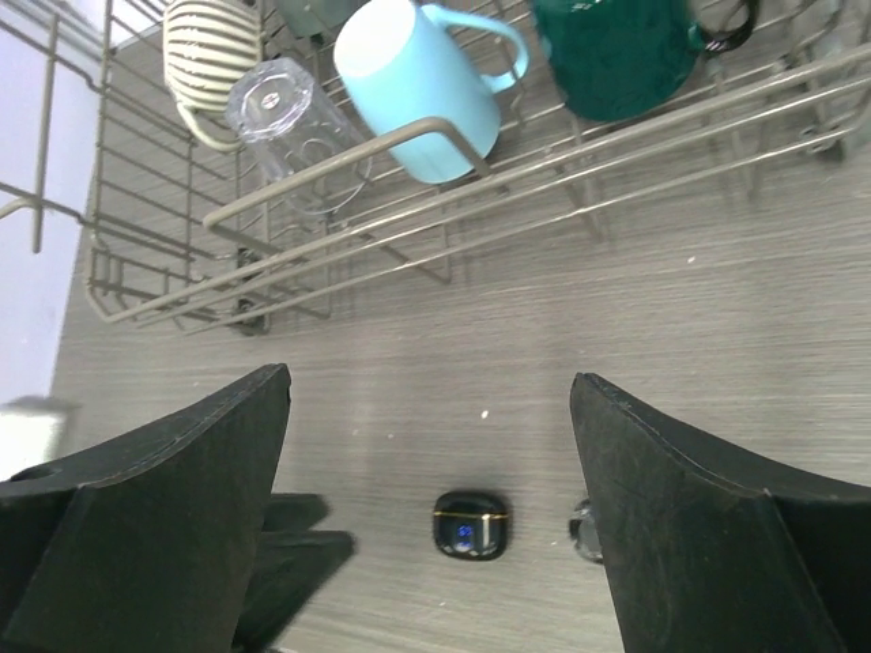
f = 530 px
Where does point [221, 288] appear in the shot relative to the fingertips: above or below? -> Above.
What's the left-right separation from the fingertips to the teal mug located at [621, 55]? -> 10.3cm to the right.
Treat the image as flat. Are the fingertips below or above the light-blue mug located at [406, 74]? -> Below.
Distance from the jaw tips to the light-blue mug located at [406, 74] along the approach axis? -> 22.5cm.
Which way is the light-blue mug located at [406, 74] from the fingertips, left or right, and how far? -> 1.6cm to the left.
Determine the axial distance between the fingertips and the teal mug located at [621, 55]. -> 22.1cm.
